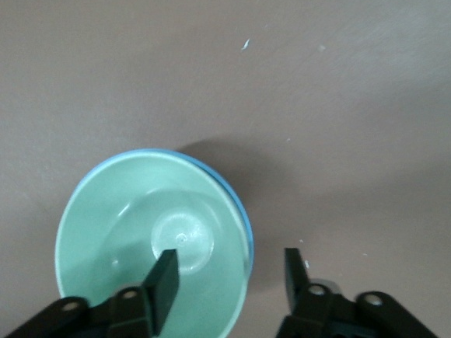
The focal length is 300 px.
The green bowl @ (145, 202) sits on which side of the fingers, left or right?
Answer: left
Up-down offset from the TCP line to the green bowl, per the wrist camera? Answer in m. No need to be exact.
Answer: up 0.02
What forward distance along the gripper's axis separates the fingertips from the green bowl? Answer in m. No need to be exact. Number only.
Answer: 0.06
